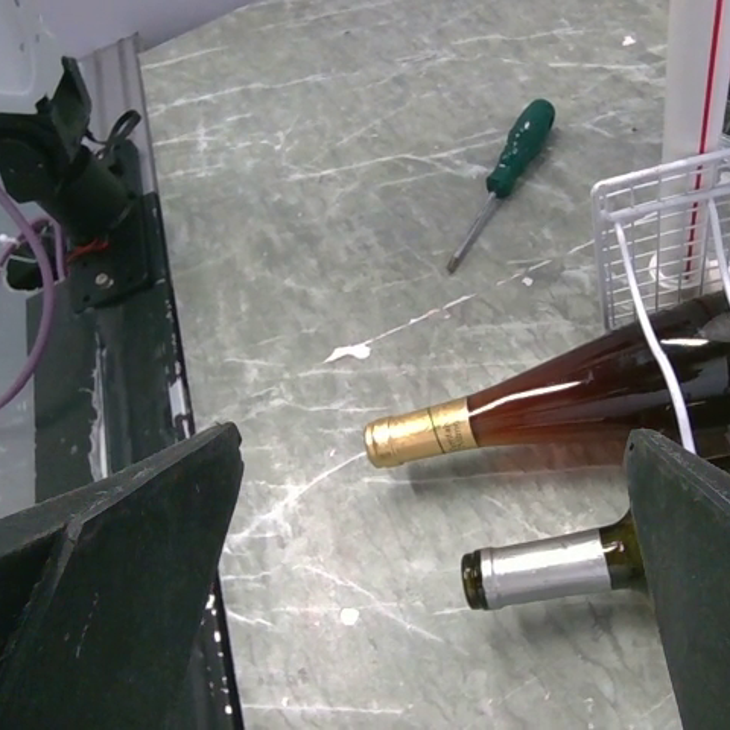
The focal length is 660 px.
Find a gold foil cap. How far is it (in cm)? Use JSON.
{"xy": [431, 432], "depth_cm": 36.5}
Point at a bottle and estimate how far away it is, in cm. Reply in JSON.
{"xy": [592, 394], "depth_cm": 34.4}
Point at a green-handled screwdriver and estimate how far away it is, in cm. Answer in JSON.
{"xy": [525, 140], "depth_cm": 49.8}
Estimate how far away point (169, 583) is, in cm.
11.4
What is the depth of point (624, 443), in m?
0.387
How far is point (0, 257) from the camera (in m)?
0.596
